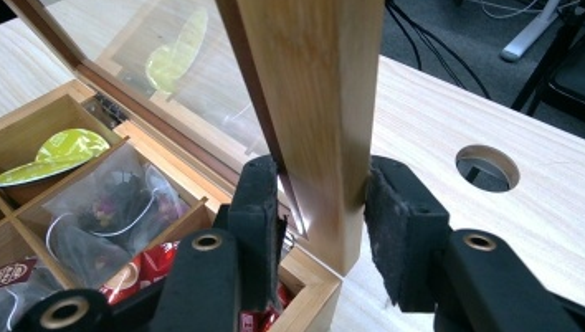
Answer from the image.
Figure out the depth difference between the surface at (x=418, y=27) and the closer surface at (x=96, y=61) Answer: approx. 1.350 m
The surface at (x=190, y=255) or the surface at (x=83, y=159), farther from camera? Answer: the surface at (x=83, y=159)
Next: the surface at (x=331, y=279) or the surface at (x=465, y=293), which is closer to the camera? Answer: the surface at (x=465, y=293)
